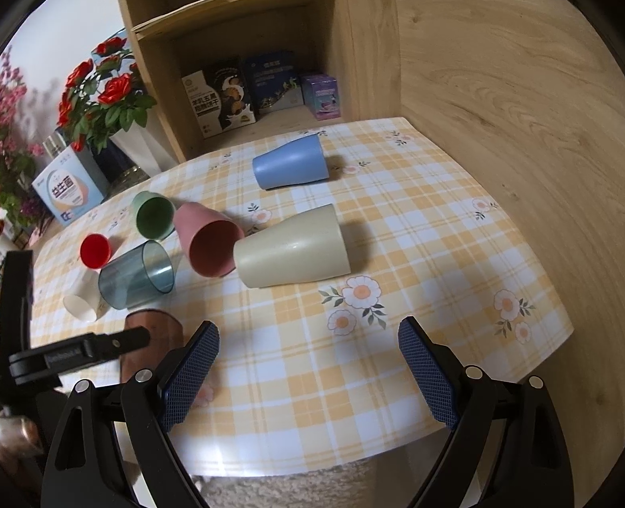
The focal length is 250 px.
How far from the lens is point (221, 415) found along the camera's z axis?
179mm

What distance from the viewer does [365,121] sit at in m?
0.505

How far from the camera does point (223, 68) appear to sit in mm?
507

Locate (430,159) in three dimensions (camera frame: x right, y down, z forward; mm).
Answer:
(213, -170, 386)

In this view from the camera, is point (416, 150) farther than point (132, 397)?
Yes

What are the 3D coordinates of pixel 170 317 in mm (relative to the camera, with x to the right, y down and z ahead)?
(-137, 61, 205)

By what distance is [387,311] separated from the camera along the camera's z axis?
22.7 cm

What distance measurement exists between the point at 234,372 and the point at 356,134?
47.8 cm

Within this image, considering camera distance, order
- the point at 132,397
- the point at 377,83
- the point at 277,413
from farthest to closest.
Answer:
the point at 377,83
the point at 277,413
the point at 132,397

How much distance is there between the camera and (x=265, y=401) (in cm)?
18.6

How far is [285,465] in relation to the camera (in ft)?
0.481

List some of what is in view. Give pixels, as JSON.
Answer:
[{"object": "box", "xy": [69, 190]}, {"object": "wooden wall", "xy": [510, 93]}]

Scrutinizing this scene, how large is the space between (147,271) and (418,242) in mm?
338

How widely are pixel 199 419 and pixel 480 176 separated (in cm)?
50.3

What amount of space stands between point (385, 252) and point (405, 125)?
0.384 m

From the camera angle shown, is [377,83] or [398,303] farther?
[377,83]

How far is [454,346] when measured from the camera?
0.631ft

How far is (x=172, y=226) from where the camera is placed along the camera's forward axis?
34.8 centimetres
